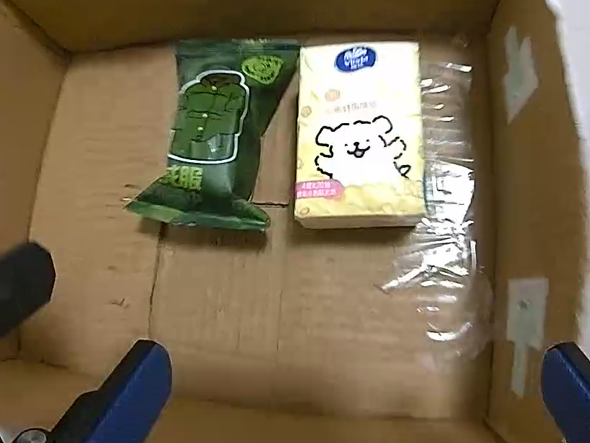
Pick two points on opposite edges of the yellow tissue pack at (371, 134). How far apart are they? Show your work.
Actual size ≈ 5.7 cm
Edges: (296, 136), (423, 133)
Size in pixels = √((423 - 296)² + (136 - 133)²) = 127 px
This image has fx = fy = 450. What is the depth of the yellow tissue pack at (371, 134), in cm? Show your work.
Depth = focal length · actual size / size in pixels = 450 · 5.7 / 127 = 20.2 cm
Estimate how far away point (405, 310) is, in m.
0.23
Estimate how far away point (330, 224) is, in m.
0.21
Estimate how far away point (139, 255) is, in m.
0.24
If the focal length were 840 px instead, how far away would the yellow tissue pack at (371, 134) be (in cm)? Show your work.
Depth = focal length · actual size / size in pixels = 840 · 5.7 / 127 = 37.7 cm
